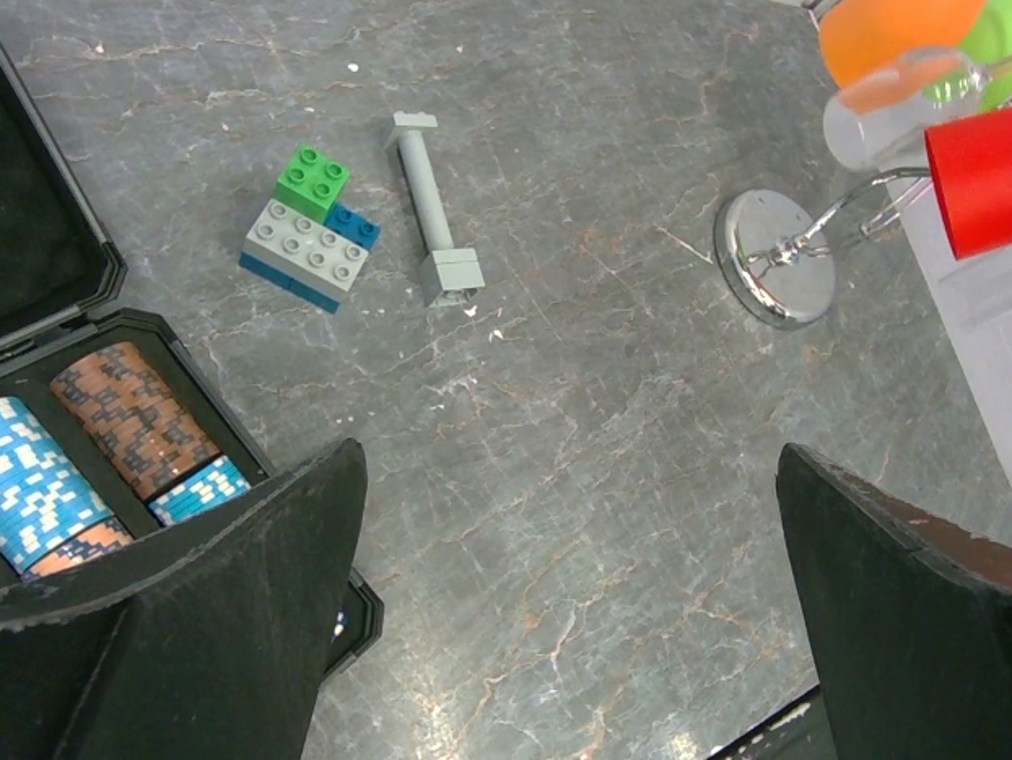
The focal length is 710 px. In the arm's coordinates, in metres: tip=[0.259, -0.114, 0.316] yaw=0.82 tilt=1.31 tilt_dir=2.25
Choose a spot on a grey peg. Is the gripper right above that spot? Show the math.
Grey peg: at (448, 272)
Spot straight below the gripper: (314, 587)
Offset right in the image ≈ 0.052 m
Offset up in the image ≈ 0.201 m
Image right, in the arm's axes = (cos(yaw), sin(yaw)) = (cos(0.82), sin(0.82)) = (0.682, 0.731)
Image up, in the arm's axes = (-sin(yaw), cos(yaw)) = (-0.731, 0.682)
Move = offset right · image right + offset up · image up = 0.052 · (0.682, 0.731) + 0.201 · (-0.731, 0.682) = (-0.111, 0.175) m
New position = tip + move = (0.259, -0.114) + (-0.111, 0.175) = (0.148, 0.061) m
Distance to move = √((-0.111)² + 0.175²) = 0.207 m
Lined up (within 0.02 m)? 0.207 ≥ 0.02, so no
